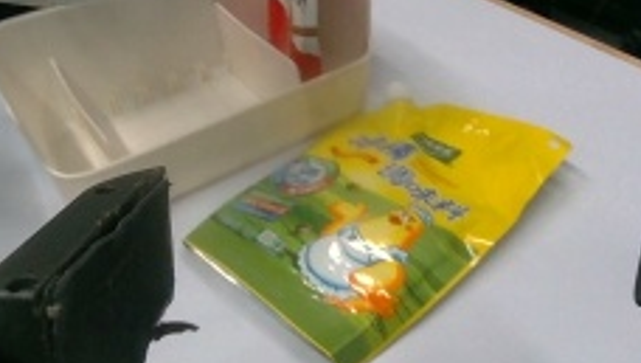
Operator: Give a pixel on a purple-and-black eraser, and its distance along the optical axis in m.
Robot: not visible
